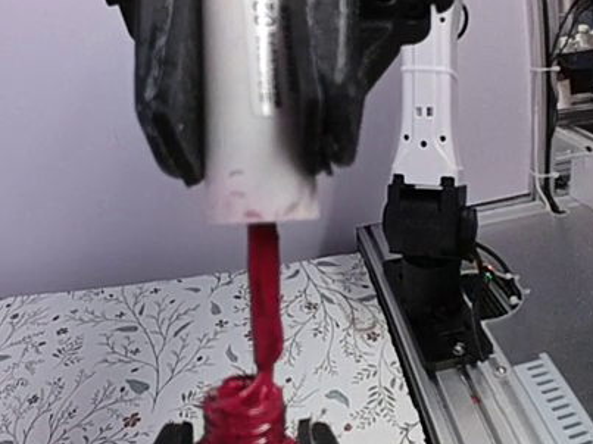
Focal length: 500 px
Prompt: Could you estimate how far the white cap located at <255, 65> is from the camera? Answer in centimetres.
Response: 6.4

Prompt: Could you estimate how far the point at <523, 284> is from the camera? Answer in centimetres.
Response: 53.7

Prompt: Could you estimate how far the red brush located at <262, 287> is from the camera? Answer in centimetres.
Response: 7.0

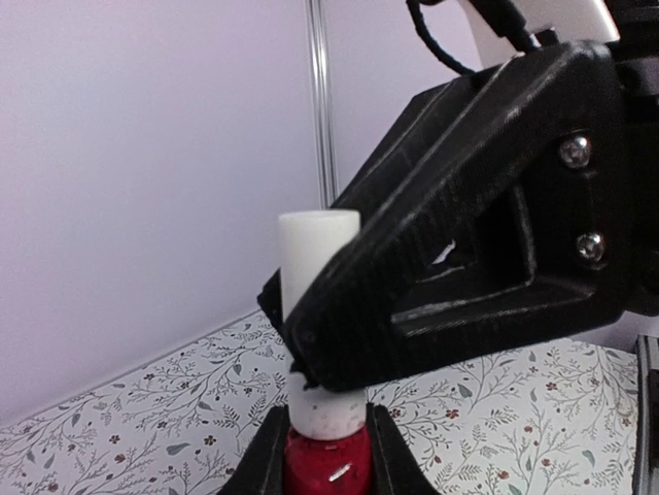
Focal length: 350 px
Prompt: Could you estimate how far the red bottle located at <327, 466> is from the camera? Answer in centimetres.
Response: 6.2

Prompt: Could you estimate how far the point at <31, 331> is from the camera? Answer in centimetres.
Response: 40.5

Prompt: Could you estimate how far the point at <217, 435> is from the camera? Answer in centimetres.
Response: 39.3

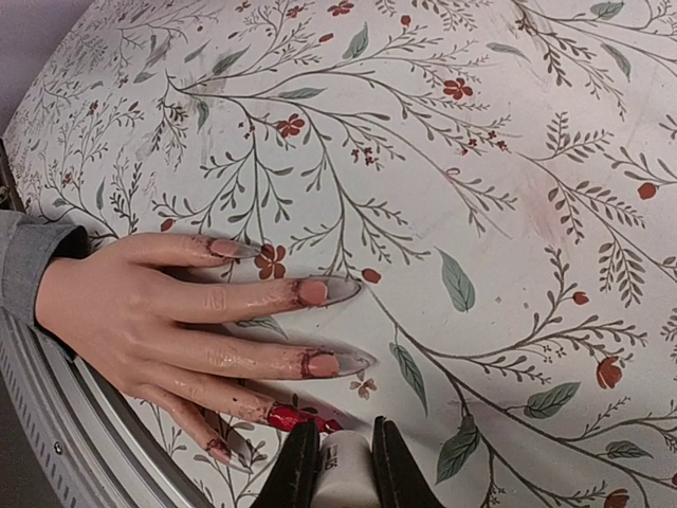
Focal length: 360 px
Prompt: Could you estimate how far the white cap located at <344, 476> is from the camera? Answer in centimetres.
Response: 6.6

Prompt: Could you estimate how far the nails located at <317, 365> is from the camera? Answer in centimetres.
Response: 13.3

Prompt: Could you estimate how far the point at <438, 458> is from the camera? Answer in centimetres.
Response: 12.1

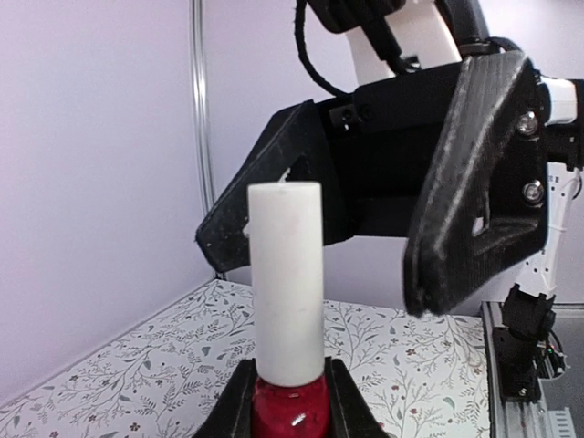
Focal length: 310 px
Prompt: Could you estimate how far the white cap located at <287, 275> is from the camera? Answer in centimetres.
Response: 5.9

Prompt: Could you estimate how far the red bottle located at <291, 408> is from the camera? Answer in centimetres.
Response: 5.9

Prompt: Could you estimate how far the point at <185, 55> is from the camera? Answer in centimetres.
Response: 75.2

